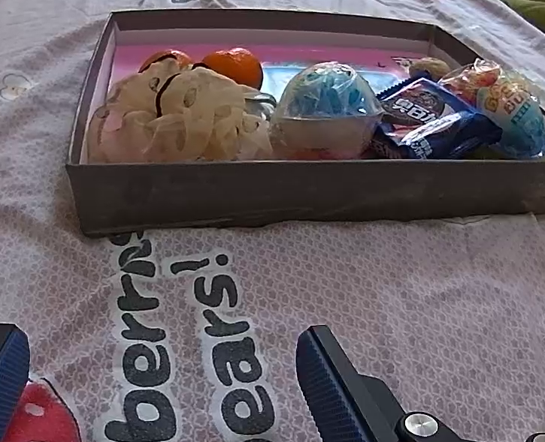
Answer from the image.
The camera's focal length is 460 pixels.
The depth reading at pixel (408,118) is 9.5 inches.
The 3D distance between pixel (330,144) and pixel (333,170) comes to 0.6 inches.
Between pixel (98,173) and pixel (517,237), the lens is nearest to pixel (98,173).
